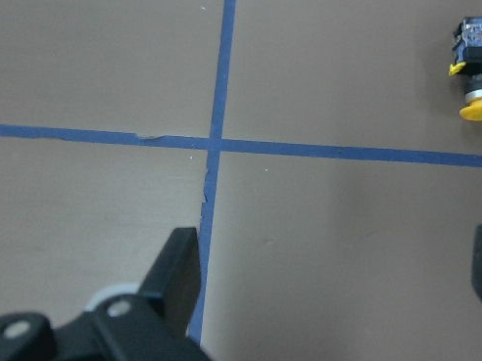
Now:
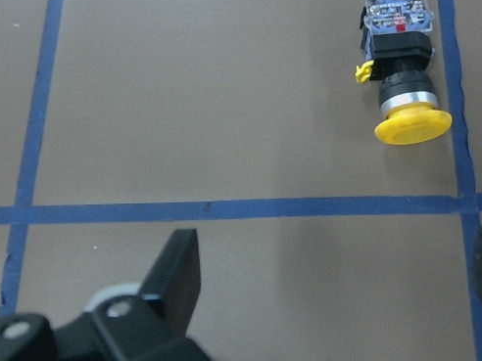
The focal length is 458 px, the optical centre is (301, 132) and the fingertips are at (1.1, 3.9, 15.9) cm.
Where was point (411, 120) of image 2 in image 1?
out of view
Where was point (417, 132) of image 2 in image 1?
out of view
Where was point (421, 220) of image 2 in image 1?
[481, 171]
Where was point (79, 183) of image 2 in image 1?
[254, 126]
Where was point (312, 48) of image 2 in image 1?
[417, 45]
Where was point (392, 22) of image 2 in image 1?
[481, 38]
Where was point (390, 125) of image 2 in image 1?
[473, 109]
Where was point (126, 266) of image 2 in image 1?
[288, 184]
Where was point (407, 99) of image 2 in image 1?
out of view
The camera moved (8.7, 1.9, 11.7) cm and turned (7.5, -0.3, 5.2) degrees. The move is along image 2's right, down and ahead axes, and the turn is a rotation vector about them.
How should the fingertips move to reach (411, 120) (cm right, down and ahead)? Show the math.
Same point in image 1: out of view, so can't triangulate
Estimated depth: about 22.0 cm
Right of the camera = (x - centre x) * depth / focal length = (411 - 301) * 22.0 / 458 = 5.3 cm
Down from the camera = (y - centre y) * depth / focal length = (120 - 132) * 22.0 / 458 = -0.6 cm
From the fingertips = (right, down, depth) - fingertips = (5.3, -0.6, 22.0) - (1.1, 3.9, 15.9) = (4.2, -4.5, 6.1) cm
Is that point where the fingertips would close? no
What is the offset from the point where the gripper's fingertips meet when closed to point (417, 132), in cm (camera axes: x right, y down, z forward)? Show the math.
Same point in image 1: out of view, so can't triangulate
Estimated depth: about 23.0 cm
Right of the camera = (x - centre x) * depth / focal length = (417 - 301) * 23.0 / 458 = 5.8 cm
Down from the camera = (y - centre y) * depth / focal length = (132 - 132) * 23.0 / 458 = 0.0 cm
From the fingertips = (right, down, depth) - fingertips = (5.8, 0.0, 23.0) - (1.1, 3.9, 15.9) = (4.7, -3.9, 7.1) cm
Is that point where the fingertips would close? no
